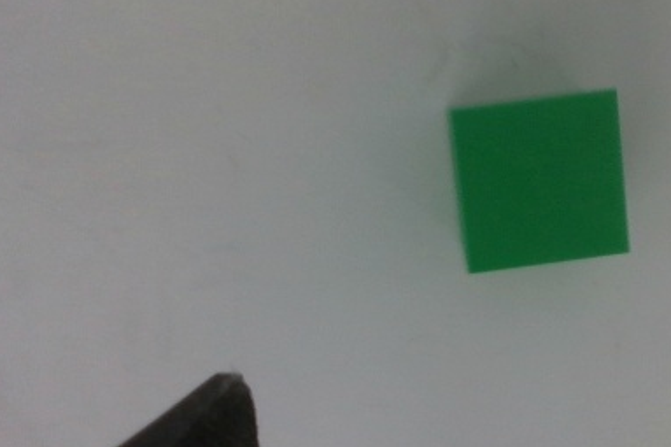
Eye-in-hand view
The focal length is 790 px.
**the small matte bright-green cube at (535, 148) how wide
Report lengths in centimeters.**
Approximately 4.8 cm.

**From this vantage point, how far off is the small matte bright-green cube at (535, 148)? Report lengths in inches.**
Approximately 8.9 in.

